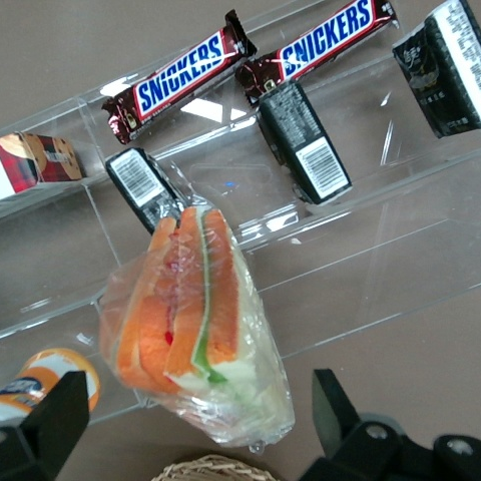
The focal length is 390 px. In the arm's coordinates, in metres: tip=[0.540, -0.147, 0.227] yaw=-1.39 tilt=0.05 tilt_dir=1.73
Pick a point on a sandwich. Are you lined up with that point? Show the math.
Sandwich: pixel (188, 322)
Spot straight below the gripper: (203, 373)
Error right in the image: about -0.005 m
Error up in the image: about 0.025 m
Image right, in the arm's axes = (cos(yaw), sin(yaw)) = (cos(-1.39), sin(-1.39)) = (0.180, -0.984)
Image up, in the arm's axes = (-sin(yaw), cos(yaw)) = (0.984, 0.180)
Move = error right * image right + error up * image up = -0.005 * (0.180, -0.984) + 0.025 * (0.984, 0.180) = (0.024, 0.009) m
Target = tip + move = (0.540, -0.147) + (0.024, 0.009) = (0.564, -0.138) m
Length of the move = sqrt(0.024^2 + 0.009^2) = 0.026 m
Lined up (within 0.02 m)? 0.026 >= 0.02, so no
